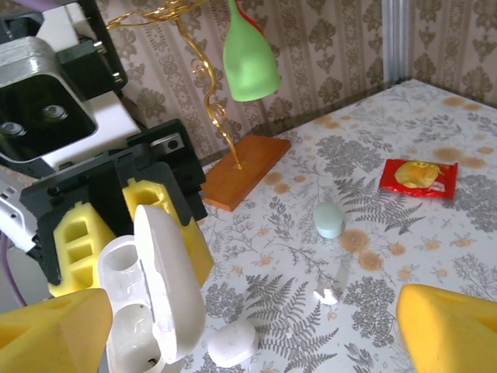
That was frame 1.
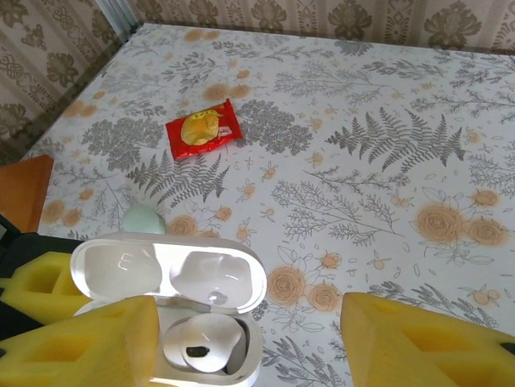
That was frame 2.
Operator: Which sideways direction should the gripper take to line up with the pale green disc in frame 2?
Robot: left
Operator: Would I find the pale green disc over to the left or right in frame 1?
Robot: right
